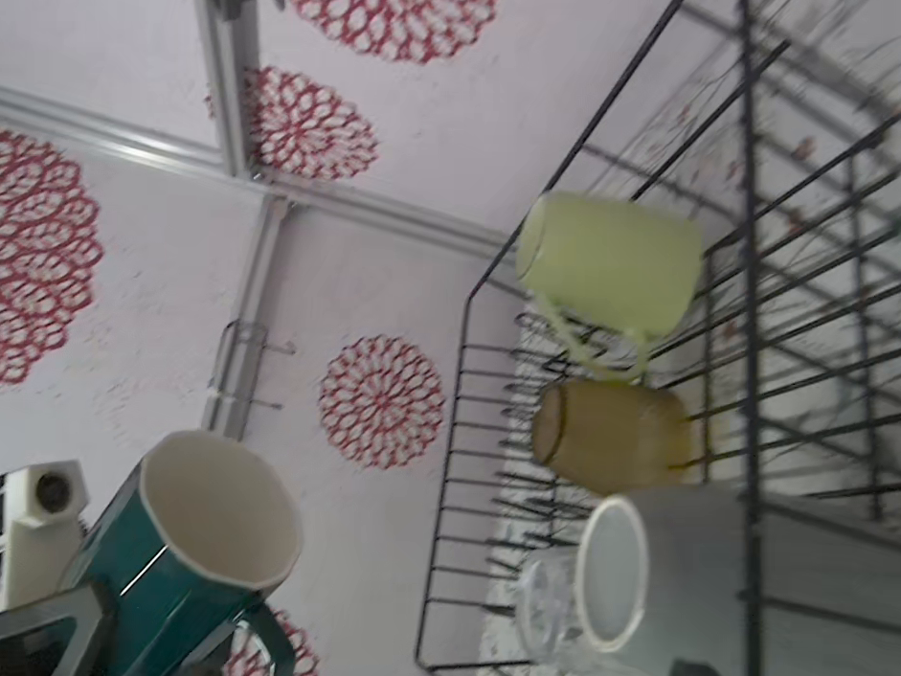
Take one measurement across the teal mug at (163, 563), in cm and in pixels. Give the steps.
Actual span ≈ 8.4 cm
Edge pixels: (83, 545), (274, 588)
Span in pixels = √((274 - 83)² + (588 - 545)²) = 196 px
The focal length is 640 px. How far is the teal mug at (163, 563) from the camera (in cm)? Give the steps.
Depth = focal length × actual span / span in pixels = 640 × 8.4 / 196 = 27.4 cm
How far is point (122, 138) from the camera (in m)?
0.849
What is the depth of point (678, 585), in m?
0.214
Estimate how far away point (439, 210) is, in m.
0.908
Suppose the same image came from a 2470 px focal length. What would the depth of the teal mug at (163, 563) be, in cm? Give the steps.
Depth = focal length × actual span / span in pixels = 2470 × 8.4 / 196 = 105.9 cm
